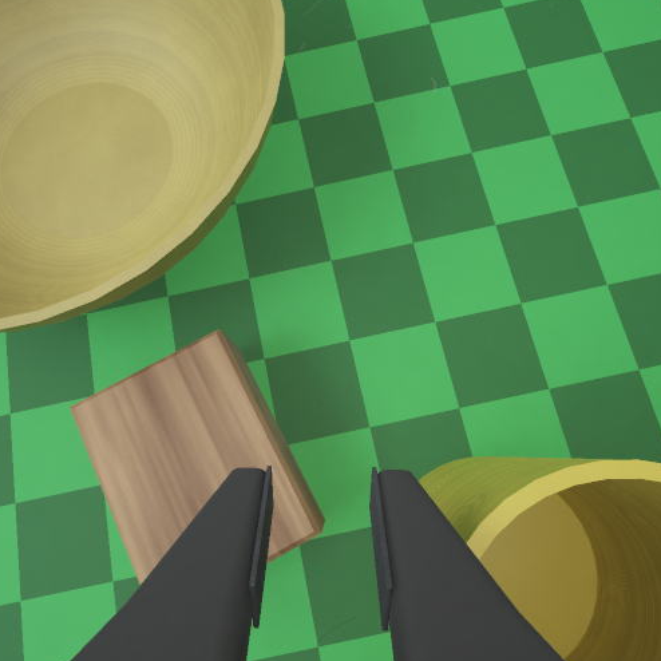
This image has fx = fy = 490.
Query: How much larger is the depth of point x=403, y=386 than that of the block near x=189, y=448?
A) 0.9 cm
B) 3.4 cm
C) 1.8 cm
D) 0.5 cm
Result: B
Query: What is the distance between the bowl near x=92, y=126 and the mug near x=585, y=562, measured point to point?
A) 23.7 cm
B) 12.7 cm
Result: A
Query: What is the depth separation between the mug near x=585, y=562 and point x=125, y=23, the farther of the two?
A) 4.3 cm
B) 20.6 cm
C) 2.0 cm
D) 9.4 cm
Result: A
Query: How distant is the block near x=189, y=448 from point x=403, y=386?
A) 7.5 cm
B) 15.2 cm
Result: A
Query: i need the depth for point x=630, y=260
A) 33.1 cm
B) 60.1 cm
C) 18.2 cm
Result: C
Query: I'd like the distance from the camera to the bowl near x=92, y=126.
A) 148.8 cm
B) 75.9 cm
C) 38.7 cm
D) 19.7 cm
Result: D
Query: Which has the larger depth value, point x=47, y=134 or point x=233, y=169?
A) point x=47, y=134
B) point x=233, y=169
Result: A
